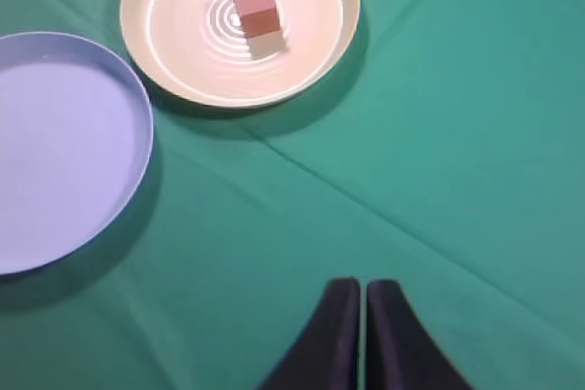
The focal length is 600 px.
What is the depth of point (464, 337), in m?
0.406
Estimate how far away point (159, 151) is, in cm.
46.2
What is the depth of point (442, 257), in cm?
42.8
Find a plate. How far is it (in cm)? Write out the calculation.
Pixel: (169, 53)
Endpoints: (120, 9), (359, 9)
Size in the image = 359 - 120 = 239 px
Real size ≈ 19.5 cm
Distance = focal length · real size / size in the image = 600 · 19.5 / 239 = 49.0 cm
